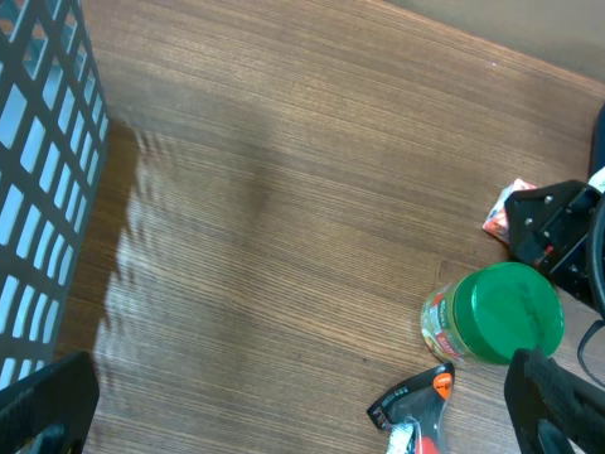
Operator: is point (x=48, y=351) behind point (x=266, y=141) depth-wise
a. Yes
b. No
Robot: b.
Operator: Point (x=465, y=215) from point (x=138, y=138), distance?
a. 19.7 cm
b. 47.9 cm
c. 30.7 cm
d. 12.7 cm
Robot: c.
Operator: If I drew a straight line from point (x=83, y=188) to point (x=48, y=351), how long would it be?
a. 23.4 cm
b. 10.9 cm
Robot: b.
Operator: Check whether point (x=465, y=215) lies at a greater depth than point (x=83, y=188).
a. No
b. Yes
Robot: b.
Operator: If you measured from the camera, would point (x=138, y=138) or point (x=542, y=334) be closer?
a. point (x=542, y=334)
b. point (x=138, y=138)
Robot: a.
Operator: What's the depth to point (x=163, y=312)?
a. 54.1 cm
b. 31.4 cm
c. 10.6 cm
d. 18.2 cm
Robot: b.
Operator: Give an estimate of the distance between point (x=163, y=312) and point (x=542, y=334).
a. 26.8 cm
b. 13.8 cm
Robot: a.
